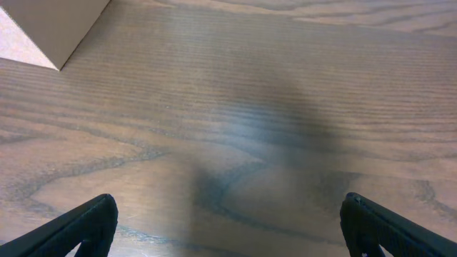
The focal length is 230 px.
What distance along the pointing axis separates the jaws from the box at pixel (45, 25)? 143 mm.
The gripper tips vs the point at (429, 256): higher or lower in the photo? Higher.
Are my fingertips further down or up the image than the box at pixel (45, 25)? Down.
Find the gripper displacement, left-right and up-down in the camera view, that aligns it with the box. Left 157 mm, up 69 mm.
